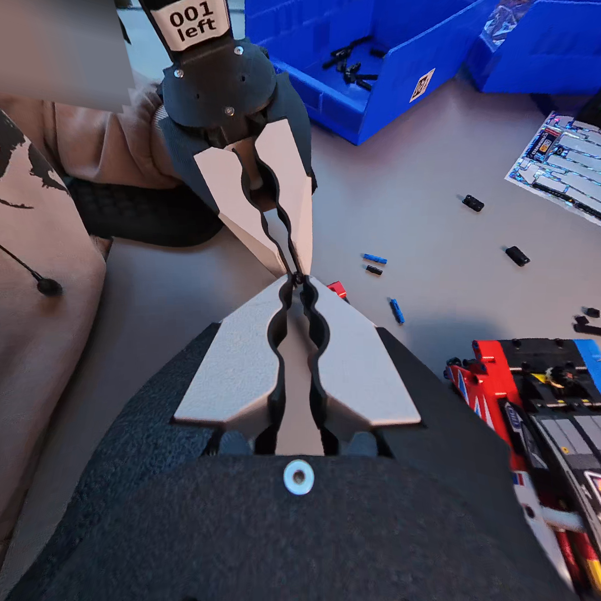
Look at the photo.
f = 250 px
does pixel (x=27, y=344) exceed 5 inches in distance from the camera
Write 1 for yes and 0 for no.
1
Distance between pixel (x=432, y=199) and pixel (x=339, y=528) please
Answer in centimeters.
Roughly 34.2 centimeters
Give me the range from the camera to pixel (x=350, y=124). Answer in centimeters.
Roughly 31.3 centimeters
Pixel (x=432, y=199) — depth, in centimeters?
Roughly 30.4 centimeters
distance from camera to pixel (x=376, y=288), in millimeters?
Roughly 251 millimeters
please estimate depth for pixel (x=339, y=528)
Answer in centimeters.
Roughly 4.3 centimeters
